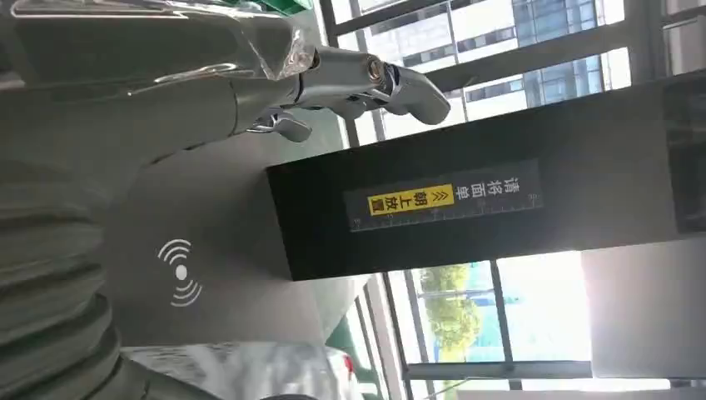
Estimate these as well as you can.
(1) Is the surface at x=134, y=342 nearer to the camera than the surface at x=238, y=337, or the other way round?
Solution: It's the surface at x=134, y=342.
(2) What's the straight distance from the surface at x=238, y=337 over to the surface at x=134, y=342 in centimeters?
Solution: I'd say 11.7 cm.
